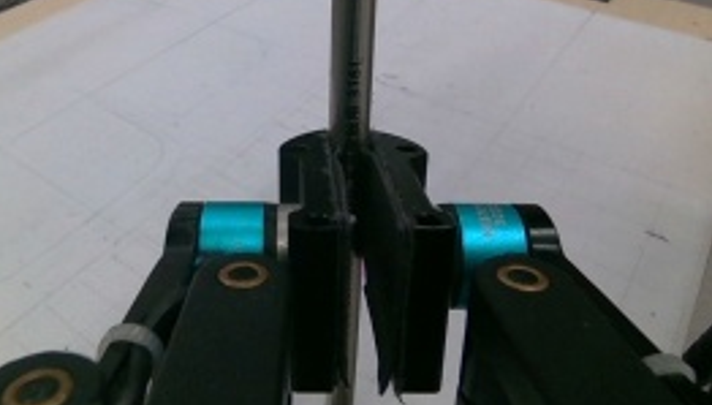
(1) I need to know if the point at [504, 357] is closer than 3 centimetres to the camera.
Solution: No.
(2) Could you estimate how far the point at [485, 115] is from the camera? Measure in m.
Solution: 0.391
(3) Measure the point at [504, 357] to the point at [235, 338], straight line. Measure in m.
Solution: 0.029
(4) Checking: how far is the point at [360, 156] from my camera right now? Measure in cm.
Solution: 9.9
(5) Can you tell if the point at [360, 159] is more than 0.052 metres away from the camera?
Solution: Yes.
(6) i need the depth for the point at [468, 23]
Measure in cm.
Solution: 48.4
